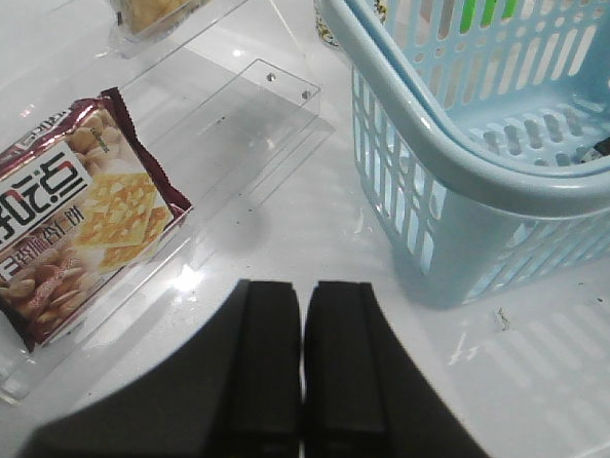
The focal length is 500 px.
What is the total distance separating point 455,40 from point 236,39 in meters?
0.271

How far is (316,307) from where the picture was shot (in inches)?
4.11

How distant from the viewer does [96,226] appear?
0.342 metres

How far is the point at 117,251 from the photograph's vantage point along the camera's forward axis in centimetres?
36.5

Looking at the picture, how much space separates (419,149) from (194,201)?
255mm

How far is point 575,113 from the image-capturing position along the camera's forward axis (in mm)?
480

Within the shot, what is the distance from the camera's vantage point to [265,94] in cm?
51.3

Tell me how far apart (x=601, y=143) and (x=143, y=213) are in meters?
0.375

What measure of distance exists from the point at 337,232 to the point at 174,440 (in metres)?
0.356

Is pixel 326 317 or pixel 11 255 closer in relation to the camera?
pixel 326 317

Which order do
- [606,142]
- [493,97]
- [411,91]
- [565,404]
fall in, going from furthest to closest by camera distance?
[493,97] → [606,142] → [565,404] → [411,91]

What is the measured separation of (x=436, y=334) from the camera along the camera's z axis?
36.7 centimetres

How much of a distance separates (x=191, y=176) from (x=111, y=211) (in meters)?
0.116

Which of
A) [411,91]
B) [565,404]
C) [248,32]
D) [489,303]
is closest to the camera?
[411,91]

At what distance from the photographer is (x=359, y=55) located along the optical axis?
0.266m

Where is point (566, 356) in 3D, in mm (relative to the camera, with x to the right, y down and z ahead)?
(181, 88, 357)

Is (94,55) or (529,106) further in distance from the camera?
(94,55)

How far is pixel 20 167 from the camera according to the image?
0.974 ft

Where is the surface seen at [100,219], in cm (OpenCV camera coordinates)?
(-13.9, -0.7, 34.4)

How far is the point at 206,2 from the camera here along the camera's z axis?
40.8cm

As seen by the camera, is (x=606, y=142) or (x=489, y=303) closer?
(x=489, y=303)

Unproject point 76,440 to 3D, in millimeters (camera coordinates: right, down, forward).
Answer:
(-28, 26, 64)

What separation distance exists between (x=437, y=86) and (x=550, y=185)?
9.90 inches
